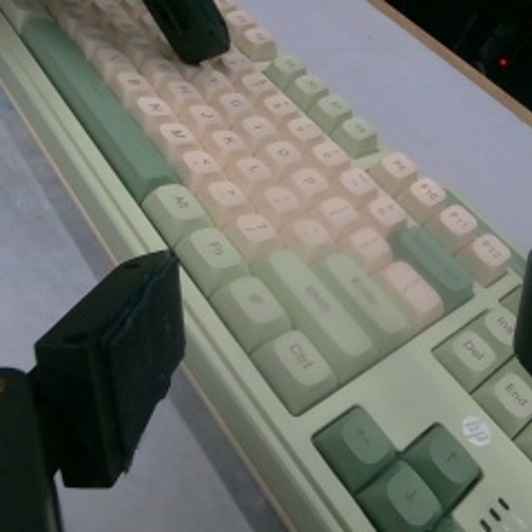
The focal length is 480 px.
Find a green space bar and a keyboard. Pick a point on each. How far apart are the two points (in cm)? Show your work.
Green space bar: at (145, 171), depth ≈ 17.4 cm
Keyboard: at (395, 426), depth ≈ 14.6 cm
Gap across the image ≈ 11.9 cm
Depth gap = 17.4 - 14.6 = 2.8 cm
Distance = √(gap across the image² + depth gap²) = √(11.9² + 2.8²) = 12.2 cm
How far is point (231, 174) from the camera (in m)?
0.194
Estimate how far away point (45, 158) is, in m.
0.201
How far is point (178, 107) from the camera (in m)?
0.211
